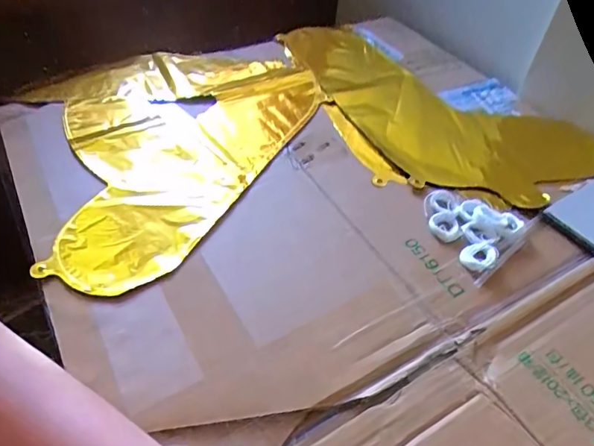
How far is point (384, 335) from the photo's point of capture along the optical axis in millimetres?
343

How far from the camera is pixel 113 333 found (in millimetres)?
327

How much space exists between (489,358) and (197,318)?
213 mm

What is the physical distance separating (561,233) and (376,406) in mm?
256

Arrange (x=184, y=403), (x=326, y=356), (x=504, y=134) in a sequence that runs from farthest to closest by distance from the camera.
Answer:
1. (x=504, y=134)
2. (x=326, y=356)
3. (x=184, y=403)

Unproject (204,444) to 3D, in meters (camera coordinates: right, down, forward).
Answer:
(-0.057, 0.136, 0.284)

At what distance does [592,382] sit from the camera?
0.331m

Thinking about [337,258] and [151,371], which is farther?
[337,258]

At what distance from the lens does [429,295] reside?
1.220 ft

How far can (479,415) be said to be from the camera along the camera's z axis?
307 millimetres

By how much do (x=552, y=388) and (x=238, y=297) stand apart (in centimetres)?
23.1

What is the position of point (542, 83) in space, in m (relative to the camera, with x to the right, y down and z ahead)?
(0.302, -0.171, 0.580)

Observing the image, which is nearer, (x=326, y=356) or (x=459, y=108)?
(x=326, y=356)

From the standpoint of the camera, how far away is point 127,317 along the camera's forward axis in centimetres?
33.7

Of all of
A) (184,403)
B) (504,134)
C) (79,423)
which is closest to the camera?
(79,423)

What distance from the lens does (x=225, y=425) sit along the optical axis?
29.1 centimetres

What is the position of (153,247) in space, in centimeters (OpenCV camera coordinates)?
(-12.0, 2.1, 38.4)

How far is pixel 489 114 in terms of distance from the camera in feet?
1.932

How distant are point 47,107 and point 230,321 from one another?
0.367 metres

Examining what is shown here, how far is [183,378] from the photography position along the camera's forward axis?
0.309 metres

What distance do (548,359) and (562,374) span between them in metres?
0.013

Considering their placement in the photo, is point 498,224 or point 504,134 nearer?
point 498,224

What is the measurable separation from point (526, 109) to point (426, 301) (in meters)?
0.360
